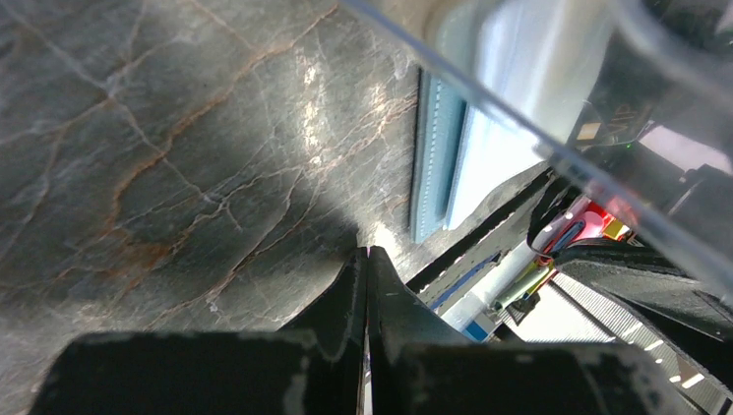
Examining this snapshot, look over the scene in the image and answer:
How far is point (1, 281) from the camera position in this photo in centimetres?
6.2

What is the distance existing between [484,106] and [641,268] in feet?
0.211

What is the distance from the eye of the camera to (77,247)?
67 mm

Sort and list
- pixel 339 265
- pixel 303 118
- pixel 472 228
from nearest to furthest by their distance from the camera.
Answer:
pixel 303 118
pixel 339 265
pixel 472 228

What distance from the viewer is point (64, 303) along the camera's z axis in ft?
0.240

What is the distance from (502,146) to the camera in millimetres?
153

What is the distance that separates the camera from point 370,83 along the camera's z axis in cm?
9.0

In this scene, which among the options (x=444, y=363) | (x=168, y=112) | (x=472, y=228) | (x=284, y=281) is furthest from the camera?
(x=472, y=228)

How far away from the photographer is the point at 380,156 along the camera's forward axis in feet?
0.377

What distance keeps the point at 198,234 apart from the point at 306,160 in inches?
1.06

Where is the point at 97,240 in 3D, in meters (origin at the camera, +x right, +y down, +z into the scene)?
(-0.043, 0.005, 0.069)

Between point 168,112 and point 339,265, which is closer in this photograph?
point 168,112

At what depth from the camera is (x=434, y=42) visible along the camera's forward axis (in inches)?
3.51

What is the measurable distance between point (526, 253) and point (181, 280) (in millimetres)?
522

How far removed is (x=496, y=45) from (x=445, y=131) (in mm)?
28

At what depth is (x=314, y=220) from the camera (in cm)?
11.4

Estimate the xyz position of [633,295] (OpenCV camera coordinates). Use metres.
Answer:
(0.087, 0.029, 0.137)

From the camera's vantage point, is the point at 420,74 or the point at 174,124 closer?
the point at 174,124

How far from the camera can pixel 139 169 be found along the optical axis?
6.5 cm

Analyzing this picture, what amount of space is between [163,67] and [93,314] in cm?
5.1

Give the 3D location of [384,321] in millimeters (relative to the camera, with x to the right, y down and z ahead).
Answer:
(3, 22, 83)

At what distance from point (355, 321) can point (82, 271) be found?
48mm

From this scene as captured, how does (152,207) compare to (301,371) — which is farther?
(152,207)
